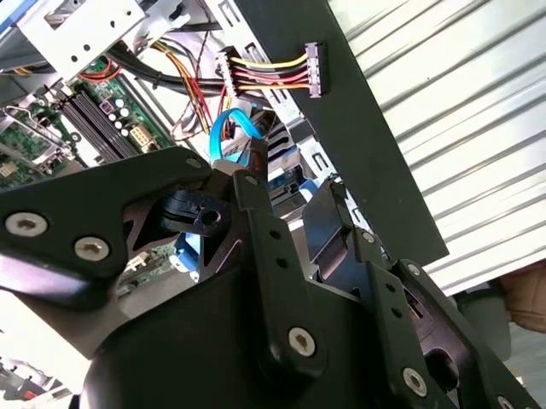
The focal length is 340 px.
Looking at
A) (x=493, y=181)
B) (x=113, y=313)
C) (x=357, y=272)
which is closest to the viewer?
(x=113, y=313)

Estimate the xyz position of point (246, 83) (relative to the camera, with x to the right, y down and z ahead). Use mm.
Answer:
(-13, -63, 177)

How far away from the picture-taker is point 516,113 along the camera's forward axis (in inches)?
13.60

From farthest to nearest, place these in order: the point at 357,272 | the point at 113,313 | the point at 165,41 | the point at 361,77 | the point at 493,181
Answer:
the point at 493,181
the point at 165,41
the point at 361,77
the point at 357,272
the point at 113,313

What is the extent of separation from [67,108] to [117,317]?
338 millimetres

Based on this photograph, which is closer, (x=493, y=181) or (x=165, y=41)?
(x=165, y=41)

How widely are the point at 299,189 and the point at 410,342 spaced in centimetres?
14.6

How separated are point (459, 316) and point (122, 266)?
0.100 m

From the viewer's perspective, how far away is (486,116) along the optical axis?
1.143ft

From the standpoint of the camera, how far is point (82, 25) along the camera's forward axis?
0.171 m

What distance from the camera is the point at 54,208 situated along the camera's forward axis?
0.068 metres

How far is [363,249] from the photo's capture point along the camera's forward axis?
0.116m

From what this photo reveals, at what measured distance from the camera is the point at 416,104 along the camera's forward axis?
34.5 centimetres

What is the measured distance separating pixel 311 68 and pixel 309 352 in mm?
129

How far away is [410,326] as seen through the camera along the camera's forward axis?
84 mm

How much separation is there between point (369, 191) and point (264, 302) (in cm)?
14.9

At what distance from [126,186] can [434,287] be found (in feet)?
0.338

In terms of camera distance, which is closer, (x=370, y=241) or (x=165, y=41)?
(x=370, y=241)

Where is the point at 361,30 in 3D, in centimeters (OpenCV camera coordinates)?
(8.3, -16.0, 31.1)

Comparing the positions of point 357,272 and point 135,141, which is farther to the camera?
point 135,141

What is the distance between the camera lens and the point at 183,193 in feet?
0.331

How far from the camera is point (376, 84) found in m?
0.336

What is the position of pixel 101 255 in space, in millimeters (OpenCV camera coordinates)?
(-33, 10, 65)
